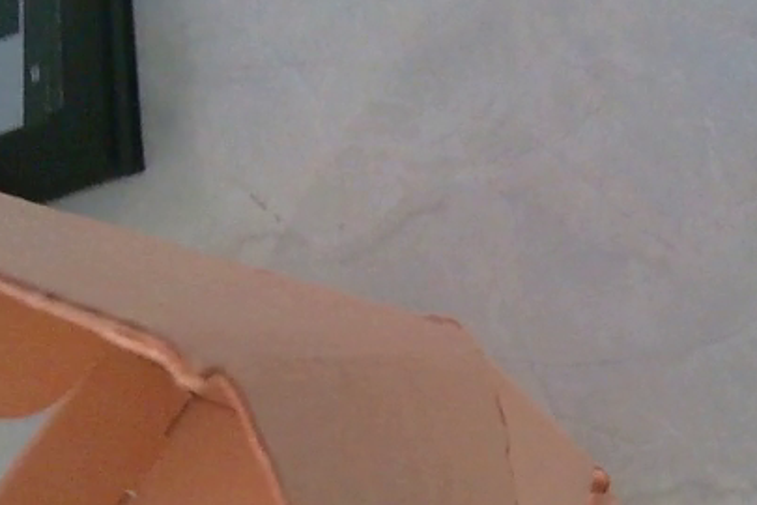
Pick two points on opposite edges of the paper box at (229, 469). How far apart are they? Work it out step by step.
Actual size ~ 15.0 cm
Edge pixels: (14, 469), (595, 469)
Apparent size = 595 - 14 = 581 px
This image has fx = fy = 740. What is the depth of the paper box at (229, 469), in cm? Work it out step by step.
Distance from the camera = focal length * actual size / apparent size = 740 * 15.0 / 581 = 19.1 cm
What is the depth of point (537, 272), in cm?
23.4
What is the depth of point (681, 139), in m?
0.238
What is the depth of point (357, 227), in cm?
25.3
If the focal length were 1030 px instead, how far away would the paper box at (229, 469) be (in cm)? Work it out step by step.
Distance from the camera = focal length * actual size / apparent size = 1030 * 15.0 / 581 = 26.6 cm
